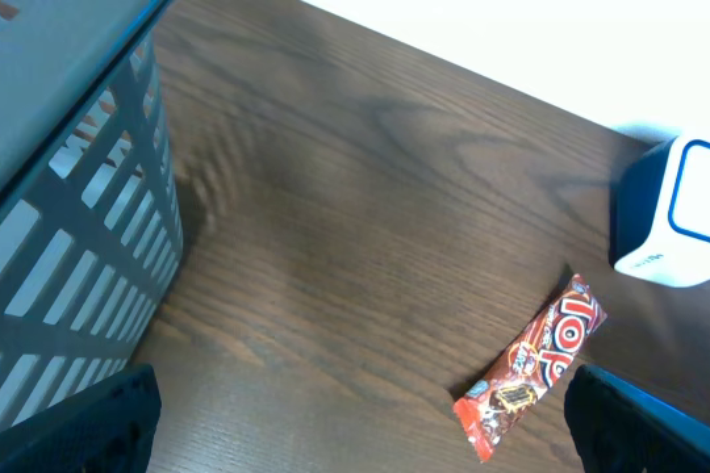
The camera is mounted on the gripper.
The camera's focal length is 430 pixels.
1. Euclidean distance, fingertips → the orange-edged packet?
Options: 29.6 centimeters | 13.8 centimeters
29.6 centimeters
